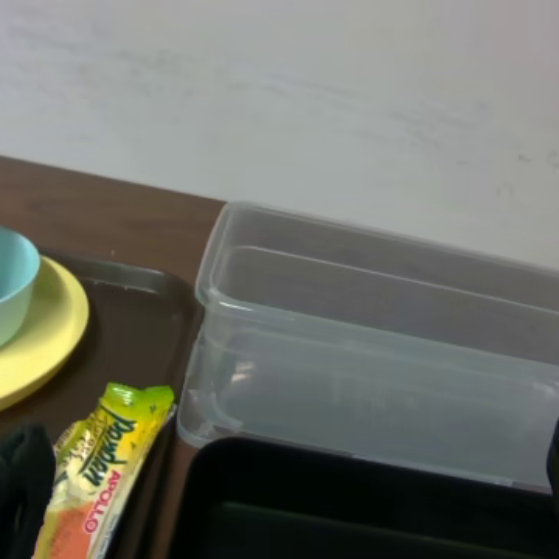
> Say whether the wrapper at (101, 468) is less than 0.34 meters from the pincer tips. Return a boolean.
true
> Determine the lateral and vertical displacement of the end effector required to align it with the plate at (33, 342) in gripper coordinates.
left: 0.169 meters, then down: 0.102 meters
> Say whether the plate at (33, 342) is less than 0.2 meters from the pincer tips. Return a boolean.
false
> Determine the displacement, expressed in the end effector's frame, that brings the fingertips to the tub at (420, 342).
right: 0.064 meters, then down: 0.064 meters, then forward: 0.147 meters
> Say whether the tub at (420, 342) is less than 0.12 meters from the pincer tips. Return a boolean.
false
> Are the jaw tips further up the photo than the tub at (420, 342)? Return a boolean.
false
